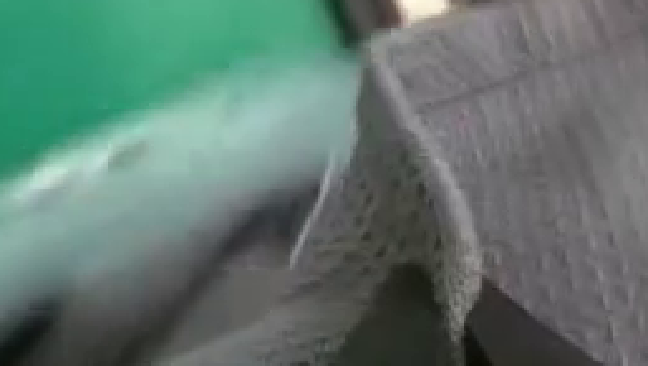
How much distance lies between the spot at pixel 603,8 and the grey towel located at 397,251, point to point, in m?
0.059 m
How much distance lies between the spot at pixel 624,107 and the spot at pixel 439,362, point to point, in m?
0.069 m
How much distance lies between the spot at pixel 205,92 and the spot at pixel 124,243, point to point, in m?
0.143 m
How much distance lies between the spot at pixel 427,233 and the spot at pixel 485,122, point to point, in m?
0.026 m
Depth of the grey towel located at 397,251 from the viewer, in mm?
109 mm
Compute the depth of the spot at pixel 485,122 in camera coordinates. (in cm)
12.4 cm
